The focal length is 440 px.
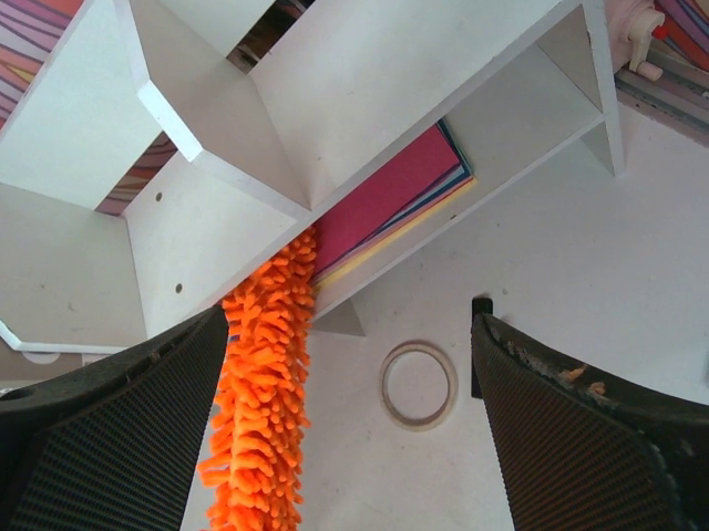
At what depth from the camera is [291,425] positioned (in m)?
0.337

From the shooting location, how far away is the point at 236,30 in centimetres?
30.1

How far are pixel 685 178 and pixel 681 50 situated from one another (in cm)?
14.2

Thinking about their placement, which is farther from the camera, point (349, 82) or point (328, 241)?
point (328, 241)

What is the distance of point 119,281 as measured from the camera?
360 mm

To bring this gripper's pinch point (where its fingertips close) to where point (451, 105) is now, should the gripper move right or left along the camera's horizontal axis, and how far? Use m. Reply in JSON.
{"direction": "right", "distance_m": 0.057}

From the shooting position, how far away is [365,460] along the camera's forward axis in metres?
0.497

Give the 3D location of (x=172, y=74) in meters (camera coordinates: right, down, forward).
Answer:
(-0.093, -0.101, 0.225)

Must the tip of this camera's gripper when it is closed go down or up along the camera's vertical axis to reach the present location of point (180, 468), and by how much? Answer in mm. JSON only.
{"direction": "down", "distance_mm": 33}

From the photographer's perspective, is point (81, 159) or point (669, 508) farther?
point (81, 159)

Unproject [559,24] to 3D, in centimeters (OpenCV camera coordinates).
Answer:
(12.7, -15.1, 26.6)

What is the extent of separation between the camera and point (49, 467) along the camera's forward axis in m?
0.064

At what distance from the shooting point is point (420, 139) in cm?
37.3

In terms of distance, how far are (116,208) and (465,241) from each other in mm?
362

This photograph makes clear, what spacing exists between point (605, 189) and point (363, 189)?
0.229 metres

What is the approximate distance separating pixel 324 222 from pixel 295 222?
12.8 centimetres

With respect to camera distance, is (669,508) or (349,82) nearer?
(669,508)

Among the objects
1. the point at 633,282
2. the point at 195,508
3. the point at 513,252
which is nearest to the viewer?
the point at 633,282

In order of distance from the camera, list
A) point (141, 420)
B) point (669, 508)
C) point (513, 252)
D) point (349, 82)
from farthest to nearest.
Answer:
1. point (513, 252)
2. point (349, 82)
3. point (141, 420)
4. point (669, 508)

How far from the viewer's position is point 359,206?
395 millimetres

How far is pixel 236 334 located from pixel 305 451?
0.267 metres

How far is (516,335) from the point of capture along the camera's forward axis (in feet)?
0.387

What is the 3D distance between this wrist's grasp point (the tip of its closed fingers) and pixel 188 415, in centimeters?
5.8

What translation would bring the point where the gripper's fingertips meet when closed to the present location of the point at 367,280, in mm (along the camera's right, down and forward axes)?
(14, -8, 246)

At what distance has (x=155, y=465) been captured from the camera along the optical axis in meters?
0.098

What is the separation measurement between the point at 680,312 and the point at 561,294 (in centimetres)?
9.3

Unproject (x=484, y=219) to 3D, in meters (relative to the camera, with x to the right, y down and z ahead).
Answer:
(0.141, -0.055, 0.472)
